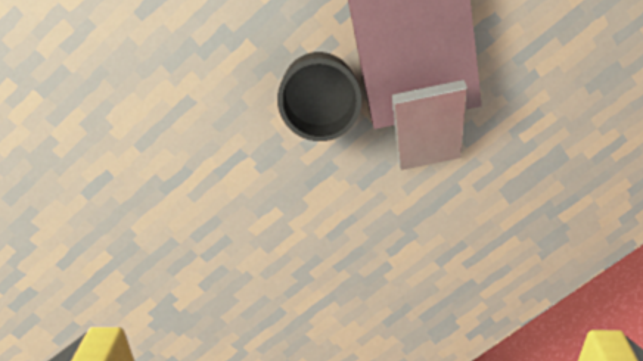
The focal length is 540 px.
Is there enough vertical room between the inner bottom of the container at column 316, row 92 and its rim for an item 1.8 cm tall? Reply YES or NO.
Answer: YES.
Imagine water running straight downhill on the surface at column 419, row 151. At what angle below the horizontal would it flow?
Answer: Around 37°.
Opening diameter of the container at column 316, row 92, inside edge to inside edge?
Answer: Around 4.9 cm.
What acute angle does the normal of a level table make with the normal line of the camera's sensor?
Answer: Around 21°.
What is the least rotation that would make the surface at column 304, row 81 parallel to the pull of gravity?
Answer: Around 90°.
